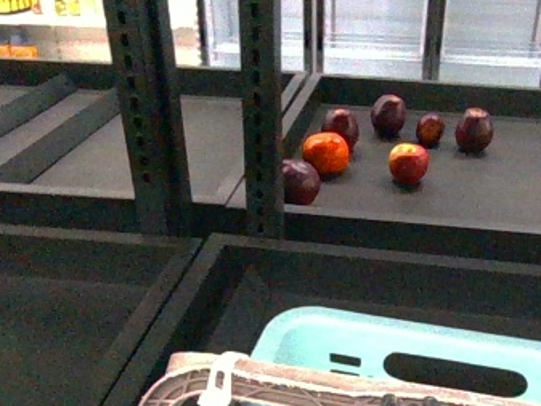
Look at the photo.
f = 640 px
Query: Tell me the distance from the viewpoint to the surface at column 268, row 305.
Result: Around 82.4 cm.
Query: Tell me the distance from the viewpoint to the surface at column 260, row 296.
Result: Around 84.0 cm.
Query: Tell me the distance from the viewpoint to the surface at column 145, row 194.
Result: Around 88.9 cm.
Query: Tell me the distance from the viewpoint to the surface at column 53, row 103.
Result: Around 170.4 cm.
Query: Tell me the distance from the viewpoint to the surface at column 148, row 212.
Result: Around 89.3 cm.
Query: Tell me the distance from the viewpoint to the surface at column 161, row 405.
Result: Around 27.5 cm.
